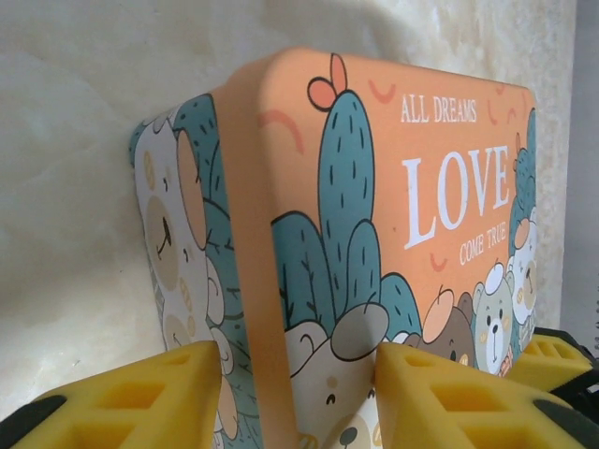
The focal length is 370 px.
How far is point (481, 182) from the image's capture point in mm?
135

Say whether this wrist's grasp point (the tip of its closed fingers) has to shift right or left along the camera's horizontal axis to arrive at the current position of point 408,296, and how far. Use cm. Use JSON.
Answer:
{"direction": "right", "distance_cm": 3.1}

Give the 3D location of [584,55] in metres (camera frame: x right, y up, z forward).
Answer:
(0.467, 0.276, 0.584)

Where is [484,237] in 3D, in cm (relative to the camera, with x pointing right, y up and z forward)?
(7.3, -0.4, 14.0)

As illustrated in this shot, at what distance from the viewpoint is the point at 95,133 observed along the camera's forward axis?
4.43 inches

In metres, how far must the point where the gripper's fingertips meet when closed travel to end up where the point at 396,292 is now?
0.032

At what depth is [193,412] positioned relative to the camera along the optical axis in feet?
0.227

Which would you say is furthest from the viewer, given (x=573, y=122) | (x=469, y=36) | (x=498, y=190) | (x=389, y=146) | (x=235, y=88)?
(x=573, y=122)

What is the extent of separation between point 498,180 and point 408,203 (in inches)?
2.78

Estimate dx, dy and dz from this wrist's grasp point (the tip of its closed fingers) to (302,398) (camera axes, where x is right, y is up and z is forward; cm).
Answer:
(0.1, -0.1, -1.8)

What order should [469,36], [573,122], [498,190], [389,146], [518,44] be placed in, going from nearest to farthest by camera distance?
1. [389,146]
2. [498,190]
3. [469,36]
4. [518,44]
5. [573,122]

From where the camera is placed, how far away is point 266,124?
0.220 feet

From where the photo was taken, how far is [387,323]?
9.6 centimetres

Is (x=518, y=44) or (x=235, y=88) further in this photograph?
(x=518, y=44)

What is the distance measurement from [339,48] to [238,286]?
0.152 metres

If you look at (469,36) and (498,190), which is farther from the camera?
(469,36)

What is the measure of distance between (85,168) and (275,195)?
0.244 feet

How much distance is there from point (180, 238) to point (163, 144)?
0.025 m

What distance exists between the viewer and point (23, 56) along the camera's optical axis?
99 millimetres

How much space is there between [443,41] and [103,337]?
0.920 feet

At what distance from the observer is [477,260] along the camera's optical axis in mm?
137

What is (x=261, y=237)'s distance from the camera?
0.238ft

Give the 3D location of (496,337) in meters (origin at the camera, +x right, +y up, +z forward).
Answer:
(0.086, -0.047, 0.155)

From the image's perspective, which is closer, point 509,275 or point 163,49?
point 163,49

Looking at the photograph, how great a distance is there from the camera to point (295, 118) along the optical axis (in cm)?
7.1

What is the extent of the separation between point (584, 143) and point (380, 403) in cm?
69.8

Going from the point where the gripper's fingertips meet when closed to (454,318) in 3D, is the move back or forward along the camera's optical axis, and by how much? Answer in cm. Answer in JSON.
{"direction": "forward", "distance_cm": 3.1}
